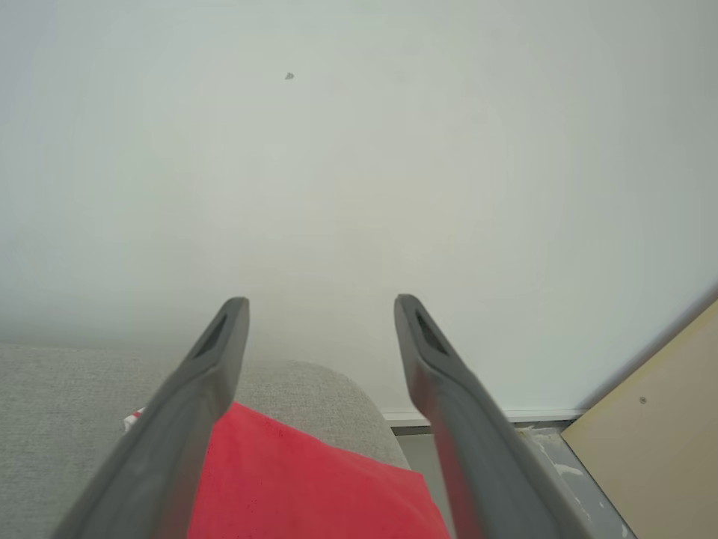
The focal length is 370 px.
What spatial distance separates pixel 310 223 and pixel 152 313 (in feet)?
0.62

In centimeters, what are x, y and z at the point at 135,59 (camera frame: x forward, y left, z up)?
(25.9, 16.1, 15.1)

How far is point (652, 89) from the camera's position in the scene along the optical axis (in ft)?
1.34

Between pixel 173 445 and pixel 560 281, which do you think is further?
pixel 560 281

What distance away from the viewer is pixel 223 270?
36.5cm

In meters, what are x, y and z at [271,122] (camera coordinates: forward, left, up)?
(0.311, 0.074, 0.123)

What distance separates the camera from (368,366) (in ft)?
1.66

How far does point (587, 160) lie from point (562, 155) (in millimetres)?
37

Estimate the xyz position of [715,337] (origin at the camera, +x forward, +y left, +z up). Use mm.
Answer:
(617, -593, -114)

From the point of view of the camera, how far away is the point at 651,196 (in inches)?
19.22

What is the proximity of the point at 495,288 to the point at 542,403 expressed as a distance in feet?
1.17

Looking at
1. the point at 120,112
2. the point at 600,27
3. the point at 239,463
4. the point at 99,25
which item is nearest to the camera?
the point at 239,463

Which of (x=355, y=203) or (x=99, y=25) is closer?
(x=99, y=25)

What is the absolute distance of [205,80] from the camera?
0.28 m

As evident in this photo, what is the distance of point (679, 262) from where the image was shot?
0.59 metres

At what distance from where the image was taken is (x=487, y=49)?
33.9 cm

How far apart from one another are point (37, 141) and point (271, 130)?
17.8 centimetres

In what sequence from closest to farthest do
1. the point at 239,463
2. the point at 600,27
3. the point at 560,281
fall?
1. the point at 239,463
2. the point at 600,27
3. the point at 560,281

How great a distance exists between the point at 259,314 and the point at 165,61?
249 millimetres

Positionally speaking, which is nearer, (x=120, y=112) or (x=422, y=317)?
(x=422, y=317)

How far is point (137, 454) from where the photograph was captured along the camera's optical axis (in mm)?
57

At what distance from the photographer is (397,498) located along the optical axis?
20.8 centimetres

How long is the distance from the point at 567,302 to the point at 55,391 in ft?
1.99
